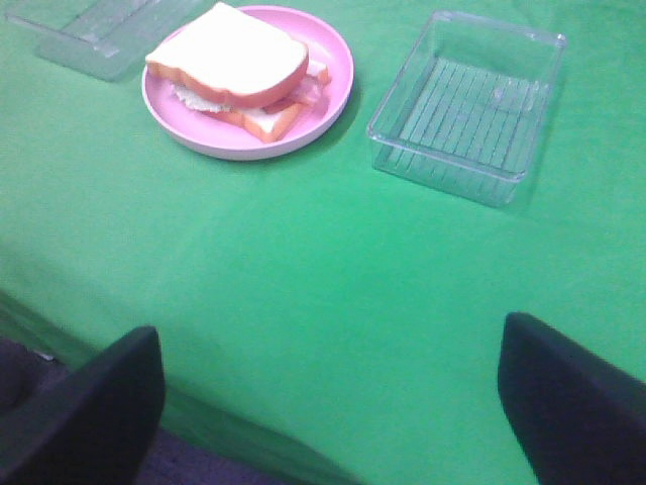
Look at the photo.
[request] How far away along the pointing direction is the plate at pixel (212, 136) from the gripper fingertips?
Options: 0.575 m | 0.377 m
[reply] 0.377 m
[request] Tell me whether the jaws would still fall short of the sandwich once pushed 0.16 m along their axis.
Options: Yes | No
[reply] Yes
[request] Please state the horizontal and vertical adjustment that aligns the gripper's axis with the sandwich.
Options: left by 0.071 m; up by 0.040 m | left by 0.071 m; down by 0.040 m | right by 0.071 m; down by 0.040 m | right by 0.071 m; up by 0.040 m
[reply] left by 0.071 m; up by 0.040 m
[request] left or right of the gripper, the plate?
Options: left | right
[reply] left
